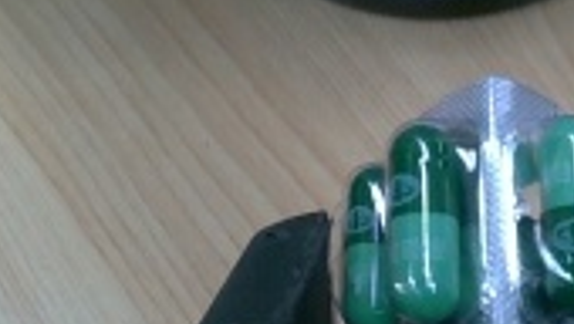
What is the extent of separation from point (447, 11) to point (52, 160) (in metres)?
0.144

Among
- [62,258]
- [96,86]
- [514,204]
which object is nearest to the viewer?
[514,204]

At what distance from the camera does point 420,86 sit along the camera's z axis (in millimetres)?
245

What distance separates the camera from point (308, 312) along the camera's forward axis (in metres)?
0.081

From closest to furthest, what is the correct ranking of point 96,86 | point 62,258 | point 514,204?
point 514,204, point 62,258, point 96,86

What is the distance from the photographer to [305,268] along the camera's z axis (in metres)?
0.085

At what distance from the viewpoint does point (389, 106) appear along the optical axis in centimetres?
24.5

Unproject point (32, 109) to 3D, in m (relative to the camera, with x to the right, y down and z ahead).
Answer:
(-0.087, -0.017, 0.282)

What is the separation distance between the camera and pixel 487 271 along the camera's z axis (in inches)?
3.20

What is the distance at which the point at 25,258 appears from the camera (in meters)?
0.258

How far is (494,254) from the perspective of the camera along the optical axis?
0.082 metres

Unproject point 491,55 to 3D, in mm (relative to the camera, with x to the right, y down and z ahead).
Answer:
(69, -36, 243)

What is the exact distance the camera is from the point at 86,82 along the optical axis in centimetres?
28.0

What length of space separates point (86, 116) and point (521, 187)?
0.698 ft

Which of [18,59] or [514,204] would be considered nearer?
[514,204]

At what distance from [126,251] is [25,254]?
3.5cm

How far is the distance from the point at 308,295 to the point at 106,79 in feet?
0.693

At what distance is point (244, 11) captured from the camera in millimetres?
275

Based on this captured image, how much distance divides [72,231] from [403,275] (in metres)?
0.195

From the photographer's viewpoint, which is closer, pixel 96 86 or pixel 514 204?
pixel 514 204

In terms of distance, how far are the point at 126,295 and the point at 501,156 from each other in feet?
0.585

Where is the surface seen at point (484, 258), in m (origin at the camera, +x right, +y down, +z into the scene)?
(0.023, 0.011, 0.082)
